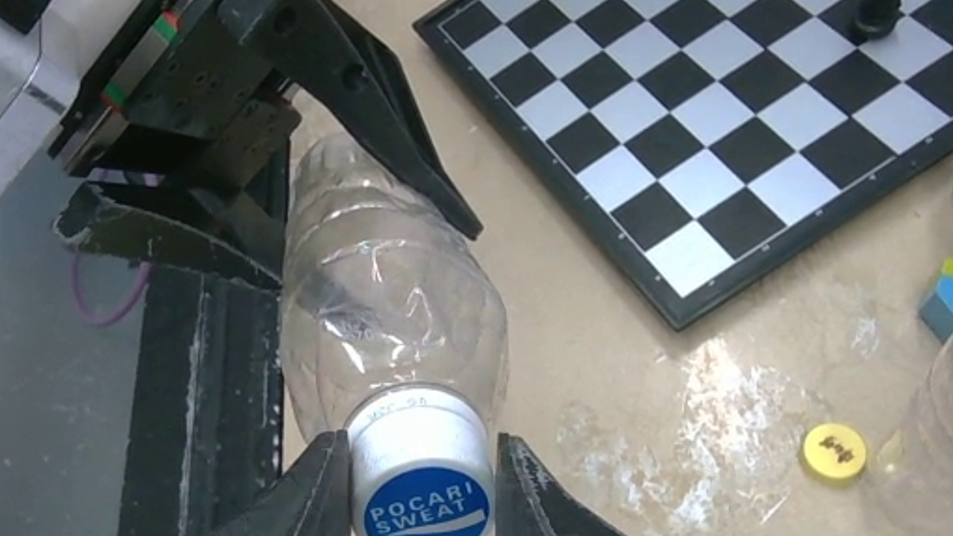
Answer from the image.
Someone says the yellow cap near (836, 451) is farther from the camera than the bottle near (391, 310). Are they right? yes
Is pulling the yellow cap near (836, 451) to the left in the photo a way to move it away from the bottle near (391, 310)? no
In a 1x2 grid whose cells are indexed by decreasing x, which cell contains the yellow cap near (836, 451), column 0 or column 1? column 0
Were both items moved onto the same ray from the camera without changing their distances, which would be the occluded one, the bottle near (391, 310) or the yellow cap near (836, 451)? the yellow cap
